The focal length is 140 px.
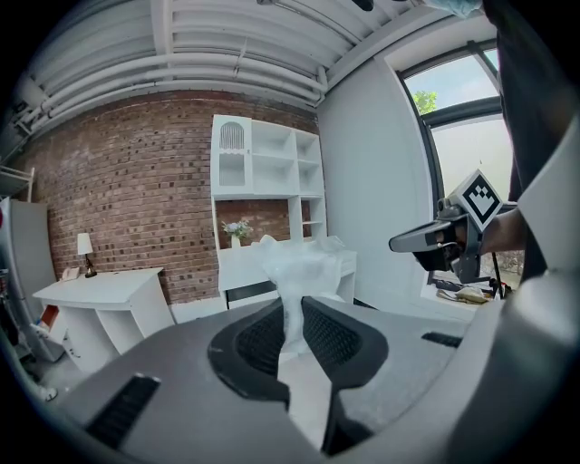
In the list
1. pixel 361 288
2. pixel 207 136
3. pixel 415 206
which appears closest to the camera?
pixel 415 206

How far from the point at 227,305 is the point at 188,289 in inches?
30.11

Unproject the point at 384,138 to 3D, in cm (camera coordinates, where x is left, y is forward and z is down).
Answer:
(-85.4, 97.5, -86.0)

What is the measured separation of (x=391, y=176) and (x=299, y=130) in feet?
3.18

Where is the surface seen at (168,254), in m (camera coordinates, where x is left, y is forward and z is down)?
(1.102, 0.971, 0.204)

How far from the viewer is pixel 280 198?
4.633 feet

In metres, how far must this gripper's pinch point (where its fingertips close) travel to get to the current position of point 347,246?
1.57

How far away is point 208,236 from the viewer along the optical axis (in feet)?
3.76

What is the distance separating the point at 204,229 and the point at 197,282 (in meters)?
0.51

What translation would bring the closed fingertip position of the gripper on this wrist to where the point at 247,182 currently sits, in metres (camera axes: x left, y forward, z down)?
(0.337, 0.858, -0.420)

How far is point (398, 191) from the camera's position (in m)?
0.98

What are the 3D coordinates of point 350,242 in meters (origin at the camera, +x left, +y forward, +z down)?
(-0.667, 1.491, 0.126)

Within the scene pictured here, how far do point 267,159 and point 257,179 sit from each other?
23.2cm

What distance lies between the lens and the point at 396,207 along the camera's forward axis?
1010 millimetres

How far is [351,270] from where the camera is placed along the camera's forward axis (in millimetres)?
1049

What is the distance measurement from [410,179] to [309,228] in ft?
3.65

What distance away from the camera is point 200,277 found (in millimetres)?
1119

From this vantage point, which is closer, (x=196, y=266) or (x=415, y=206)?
(x=415, y=206)

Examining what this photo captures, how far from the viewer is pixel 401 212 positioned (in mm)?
974

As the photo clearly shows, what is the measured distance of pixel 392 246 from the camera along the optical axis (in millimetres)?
203

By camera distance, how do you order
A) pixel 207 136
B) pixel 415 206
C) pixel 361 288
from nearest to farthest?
pixel 415 206, pixel 207 136, pixel 361 288

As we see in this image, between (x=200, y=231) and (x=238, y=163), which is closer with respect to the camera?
(x=238, y=163)

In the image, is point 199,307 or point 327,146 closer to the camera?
point 199,307

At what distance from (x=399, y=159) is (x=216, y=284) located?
2.02 m

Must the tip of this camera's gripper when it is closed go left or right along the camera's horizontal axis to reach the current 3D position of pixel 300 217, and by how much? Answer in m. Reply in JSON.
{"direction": "right", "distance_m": 0.070}

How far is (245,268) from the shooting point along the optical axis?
34.30 inches

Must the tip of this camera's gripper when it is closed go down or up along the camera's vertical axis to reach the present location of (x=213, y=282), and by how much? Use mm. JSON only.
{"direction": "down", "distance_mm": 441}
